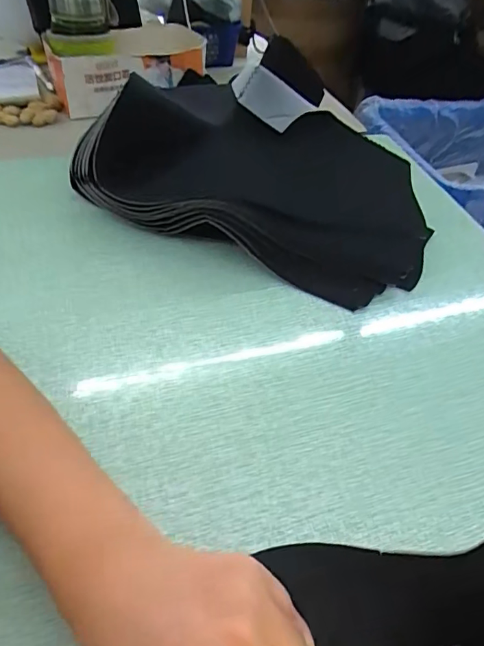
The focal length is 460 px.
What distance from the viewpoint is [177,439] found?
12.36 inches

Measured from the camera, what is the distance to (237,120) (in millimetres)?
450

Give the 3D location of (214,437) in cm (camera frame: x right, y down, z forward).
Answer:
(-1.9, 7.9, 31.7)

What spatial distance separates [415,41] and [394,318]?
3.696 feet

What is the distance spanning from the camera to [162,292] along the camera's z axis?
1.304 feet

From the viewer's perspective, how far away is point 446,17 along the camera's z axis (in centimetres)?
118.6

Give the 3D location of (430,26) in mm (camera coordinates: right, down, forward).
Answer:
(480, -756, 1189)

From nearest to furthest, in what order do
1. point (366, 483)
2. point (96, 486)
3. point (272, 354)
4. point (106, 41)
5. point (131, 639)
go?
point (131, 639) < point (96, 486) < point (366, 483) < point (272, 354) < point (106, 41)

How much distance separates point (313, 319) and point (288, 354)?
0.045 metres

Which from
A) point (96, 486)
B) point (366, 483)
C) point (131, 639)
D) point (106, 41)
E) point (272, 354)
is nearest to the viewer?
point (131, 639)

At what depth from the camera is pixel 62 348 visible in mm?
351

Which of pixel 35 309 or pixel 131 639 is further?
pixel 35 309

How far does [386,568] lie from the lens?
20.8cm

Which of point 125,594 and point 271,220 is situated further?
point 271,220

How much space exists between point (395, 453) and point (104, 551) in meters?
0.204

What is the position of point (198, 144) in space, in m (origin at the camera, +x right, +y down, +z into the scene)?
(-0.042, -0.170, 0.443)

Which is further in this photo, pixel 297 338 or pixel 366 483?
pixel 297 338

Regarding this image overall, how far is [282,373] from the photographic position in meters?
0.359

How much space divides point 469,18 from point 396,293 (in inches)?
50.51

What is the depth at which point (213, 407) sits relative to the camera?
33.3 cm

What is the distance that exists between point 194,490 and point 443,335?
0.826 feet

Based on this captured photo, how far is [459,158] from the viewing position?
1241 millimetres

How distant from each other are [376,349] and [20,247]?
33.5cm
